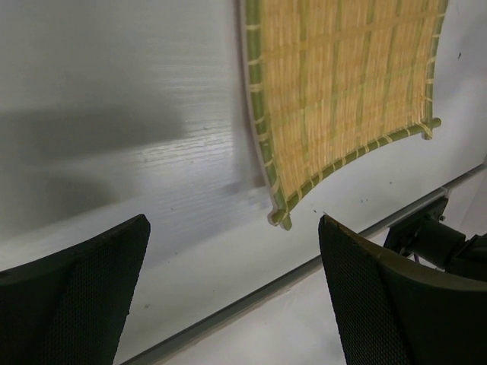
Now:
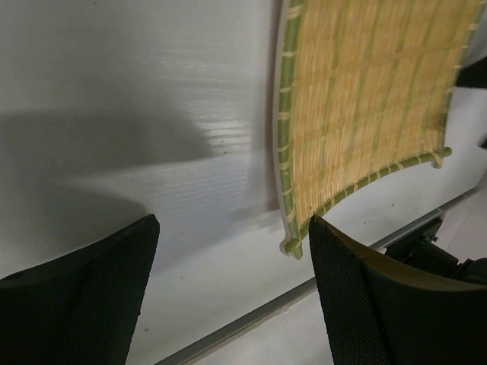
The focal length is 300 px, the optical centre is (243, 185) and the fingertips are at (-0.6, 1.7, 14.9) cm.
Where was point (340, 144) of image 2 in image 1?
[321, 118]
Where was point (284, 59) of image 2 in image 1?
[249, 32]
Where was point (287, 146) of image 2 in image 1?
[263, 118]
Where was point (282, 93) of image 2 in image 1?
[251, 65]
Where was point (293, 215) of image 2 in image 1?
[277, 186]
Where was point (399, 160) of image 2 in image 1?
[387, 134]
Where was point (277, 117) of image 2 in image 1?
[249, 90]
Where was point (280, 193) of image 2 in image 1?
[262, 165]
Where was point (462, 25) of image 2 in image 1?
out of view
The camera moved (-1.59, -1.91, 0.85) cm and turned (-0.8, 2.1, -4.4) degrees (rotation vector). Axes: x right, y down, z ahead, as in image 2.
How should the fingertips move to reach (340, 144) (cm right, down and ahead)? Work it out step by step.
Match in image 1: (321, 118)
Lens distortion: small
With the camera's turn undone = (321, 118) rotated by (0.8, -2.1, 4.4) degrees = (315, 120)
Disparity in x = 315 - 340 = -25 px
Pixels from centre = 315 - 243 = 72 px
Depth = (focal length * move right - pixels from centre * move ahead) / disparity = (300 * (-1.59) - 72 * 0.85) / (-25) = (-477 - 61.2) / (-25) = -538.2 / (-25) = 21.5 cm
Right of the camera = (x - centre x) * depth / focal length = (340 - 243) * 21.5 / 300 = 7.0 cm
Down from the camera = (y - centre y) * depth / focal length = (144 - 185) * 21.5 / 300 = -2.9 cm
From the fingertips = (right, down, depth) - fingertips = (7.0, -2.9, 21.5) - (-0.6, 1.7, 14.9) = (7.6, -4.6, 6.6) cm
If I closed now, would that point be between the fingertips? no
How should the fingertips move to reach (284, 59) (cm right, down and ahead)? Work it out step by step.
Match in image 1: (249, 32)
Lens distortion: small
With the camera's turn undone = (249, 32) rotated by (0.8, -2.1, 4.4) degrees = (250, 27)
Disparity in x = 250 - 284 = -34 px
Pixels from centre = 250 - 243 = 7 px
Depth = (focal length * move right - pixels from centre * move ahead) / disparity = (300 * (-1.59) - 7 * 0.85) / (-34) = (-477 - 5.95) / (-34) = -482.95 / (-34) = 14.2 cm
Right of the camera = (x - centre x) * depth / focal length = (284 - 243) * 14.2 / 300 = 1.9 cm
Down from the camera = (y - centre y) * depth / focal length = (59 - 185) * 14.2 / 300 = -6.0 cm
From the fingertips = (right, down, depth) - fingertips = (1.9, -6.0, 14.2) - (-0.6, 1.7, 14.9) = (2.5, -7.7, -0.7) cm
If I closed now, would that point be between the fingertips? no
